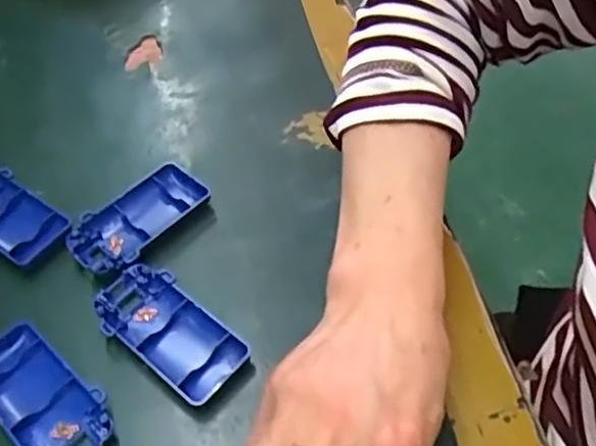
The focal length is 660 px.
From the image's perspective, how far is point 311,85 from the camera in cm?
51.8

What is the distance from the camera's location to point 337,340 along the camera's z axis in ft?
0.924

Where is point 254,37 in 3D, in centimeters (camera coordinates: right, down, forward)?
(-3.8, -16.2, 56.6)

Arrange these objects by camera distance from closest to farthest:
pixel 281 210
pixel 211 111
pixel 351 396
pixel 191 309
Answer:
1. pixel 351 396
2. pixel 191 309
3. pixel 281 210
4. pixel 211 111

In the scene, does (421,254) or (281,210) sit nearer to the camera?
(421,254)

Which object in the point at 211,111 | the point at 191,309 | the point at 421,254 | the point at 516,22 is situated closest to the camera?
the point at 421,254

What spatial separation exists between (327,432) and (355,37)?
0.222 metres

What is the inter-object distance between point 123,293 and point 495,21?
25.4 cm

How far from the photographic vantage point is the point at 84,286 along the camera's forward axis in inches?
16.06

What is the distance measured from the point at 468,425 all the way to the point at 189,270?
177 millimetres

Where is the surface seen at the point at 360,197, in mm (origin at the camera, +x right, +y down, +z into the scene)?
(29, -12, 317)

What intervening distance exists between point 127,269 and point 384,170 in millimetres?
169

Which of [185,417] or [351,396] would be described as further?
[185,417]

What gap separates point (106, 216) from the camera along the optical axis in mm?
425

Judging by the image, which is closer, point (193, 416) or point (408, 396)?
point (408, 396)

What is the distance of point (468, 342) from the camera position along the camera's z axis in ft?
1.224

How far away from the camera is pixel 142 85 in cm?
52.8

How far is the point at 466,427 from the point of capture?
34.4 centimetres

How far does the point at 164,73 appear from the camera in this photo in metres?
0.532

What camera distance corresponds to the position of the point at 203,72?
52.8cm

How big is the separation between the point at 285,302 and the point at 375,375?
0.147 m

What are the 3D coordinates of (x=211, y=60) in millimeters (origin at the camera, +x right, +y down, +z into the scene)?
(-72, -135, 539)

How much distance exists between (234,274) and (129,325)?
72 mm
